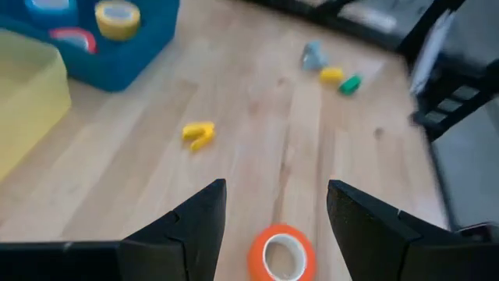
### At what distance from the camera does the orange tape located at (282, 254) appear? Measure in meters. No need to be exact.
about 0.26 m

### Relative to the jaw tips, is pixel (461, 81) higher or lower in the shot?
higher

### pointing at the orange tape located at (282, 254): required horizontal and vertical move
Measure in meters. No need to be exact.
right: 0.02 m / down: 0.14 m

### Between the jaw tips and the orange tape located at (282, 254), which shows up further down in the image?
the orange tape located at (282, 254)

